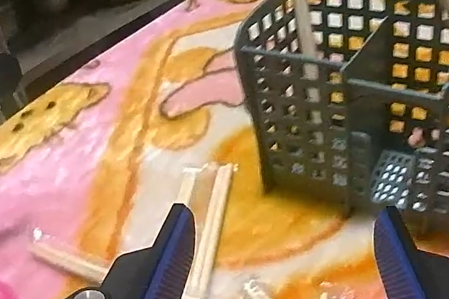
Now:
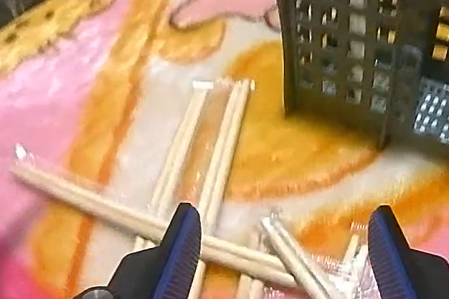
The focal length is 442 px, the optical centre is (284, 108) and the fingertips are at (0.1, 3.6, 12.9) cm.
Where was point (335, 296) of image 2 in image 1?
out of view
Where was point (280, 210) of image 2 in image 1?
[260, 276]
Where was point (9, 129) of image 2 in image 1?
[24, 214]
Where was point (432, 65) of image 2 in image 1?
[391, 138]
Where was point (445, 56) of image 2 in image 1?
[401, 128]
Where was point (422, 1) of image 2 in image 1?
[366, 94]
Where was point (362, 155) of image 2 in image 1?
[330, 224]
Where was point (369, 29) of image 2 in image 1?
[324, 120]
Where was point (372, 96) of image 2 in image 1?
[333, 174]
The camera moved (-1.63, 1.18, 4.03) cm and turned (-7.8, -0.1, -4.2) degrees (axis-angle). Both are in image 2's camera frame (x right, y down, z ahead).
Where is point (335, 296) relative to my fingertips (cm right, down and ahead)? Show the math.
Same point in image 1: out of view, so can't triangulate
Depth by eye ≈ 15.9 cm
Right of the camera ≈ 2.0 cm
Down from the camera ≈ 7.3 cm
From the fingertips = (right, down, depth) − fingertips = (2.0, 7.3, 15.9) − (0.1, 3.6, 12.9) = (1.9, 3.7, 3.0) cm
Between the fingers? no
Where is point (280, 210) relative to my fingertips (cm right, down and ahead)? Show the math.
Same point in image 1: (260, 276)
Lens distortion: small
Without the rotation = (260, 276) rotated by (7.8, 0.1, 4.2) degrees = (252, 208)
Shift in x = 252 − 280 = -28 px
Pixels from centre = 252 − 284 = -32 px
Depth = (focal length × move right − pixels from centre × move ahead) / shift = (442 × (-1.63) − (-32) × 4.03) / (-28) = (-720.46 − (-128.96)) / (-28) = -591.5 / (-28) = 21.1 cm
Right of the camera = (x − centre x) × depth / focal length = (280 − 284) × 21.1 / 442 = -0.2 cm
Down from the camera = (y − centre y) × depth / focal length = (210 − 108) × 21.1 / 442 = 4.9 cm
From the fingertips = (right, down, depth) − fingertips = (-0.2, 4.9, 21.1) − (0.1, 3.6, 12.9) = (-0.3, 1.3, 8.2) cm
Between the fingers? no
